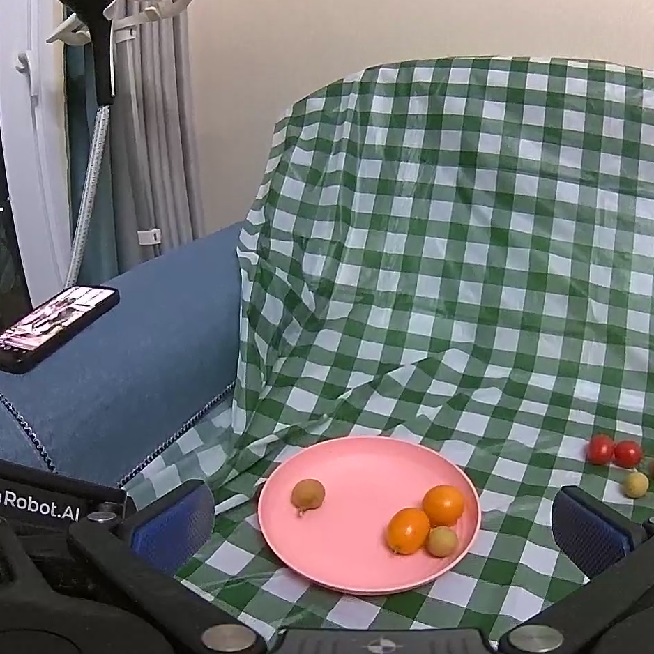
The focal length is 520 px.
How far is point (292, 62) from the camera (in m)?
0.96
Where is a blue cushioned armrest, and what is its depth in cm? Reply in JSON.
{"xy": [123, 386], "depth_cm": 44.8}
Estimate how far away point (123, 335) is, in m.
0.47
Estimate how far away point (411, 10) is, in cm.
83.1
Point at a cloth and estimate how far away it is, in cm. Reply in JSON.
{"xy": [495, 263], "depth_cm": 73.0}
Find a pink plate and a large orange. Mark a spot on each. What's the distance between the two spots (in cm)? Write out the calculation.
Pink plate: pixel (371, 477), depth ≈ 51.4 cm
Large orange: pixel (445, 503), depth ≈ 45.0 cm
Gap across the image ≈ 6.7 cm
Depth gap = 51.4 − 45.0 = 6.4 cm
Distance = √(gap across the image² + depth gap²) = √(6.7² + 6.4²) = 9.3 cm
